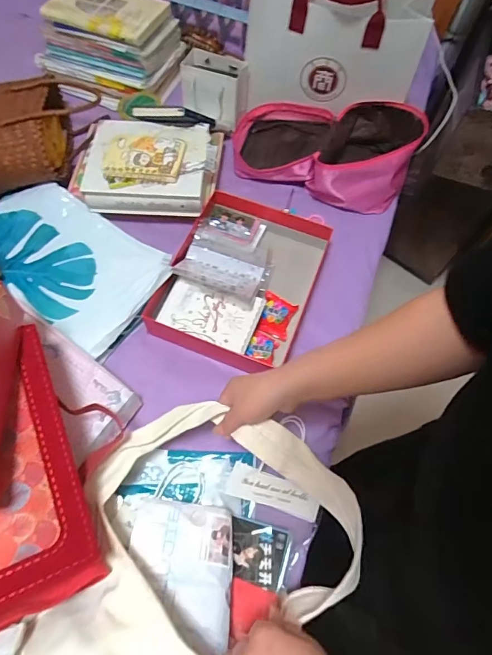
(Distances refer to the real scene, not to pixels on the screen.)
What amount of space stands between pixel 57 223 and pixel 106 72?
0.411 metres

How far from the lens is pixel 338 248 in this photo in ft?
2.599

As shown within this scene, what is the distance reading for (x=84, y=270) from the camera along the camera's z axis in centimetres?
74.1

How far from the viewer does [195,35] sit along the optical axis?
3.250 feet

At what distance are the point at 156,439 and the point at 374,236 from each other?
1.838 feet

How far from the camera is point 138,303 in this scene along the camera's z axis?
67.9 cm

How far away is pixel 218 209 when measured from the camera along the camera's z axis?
0.789m

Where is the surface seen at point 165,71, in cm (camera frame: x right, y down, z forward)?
(-19.2, -61.6, 96.9)

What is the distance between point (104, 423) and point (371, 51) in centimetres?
78.8

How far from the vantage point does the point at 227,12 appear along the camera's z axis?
3.034 feet

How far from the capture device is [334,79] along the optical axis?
0.819m

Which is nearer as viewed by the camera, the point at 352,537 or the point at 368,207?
the point at 352,537

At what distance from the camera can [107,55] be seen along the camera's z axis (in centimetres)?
89.8

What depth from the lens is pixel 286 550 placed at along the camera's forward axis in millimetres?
540

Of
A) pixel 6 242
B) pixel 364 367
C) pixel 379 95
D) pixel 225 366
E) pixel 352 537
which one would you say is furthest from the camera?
pixel 379 95

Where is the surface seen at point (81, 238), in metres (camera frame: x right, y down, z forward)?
(-0.311, -0.170, 0.771)

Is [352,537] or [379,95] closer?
[352,537]

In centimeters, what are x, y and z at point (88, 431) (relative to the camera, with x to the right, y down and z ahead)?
(-21.9, 14.1, 57.7)

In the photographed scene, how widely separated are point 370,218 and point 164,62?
609 mm

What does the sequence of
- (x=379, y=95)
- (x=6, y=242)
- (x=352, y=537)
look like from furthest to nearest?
1. (x=379, y=95)
2. (x=6, y=242)
3. (x=352, y=537)

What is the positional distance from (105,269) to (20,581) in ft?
1.603

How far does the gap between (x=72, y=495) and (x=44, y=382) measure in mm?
133

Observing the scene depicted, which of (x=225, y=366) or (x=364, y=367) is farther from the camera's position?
(x=225, y=366)
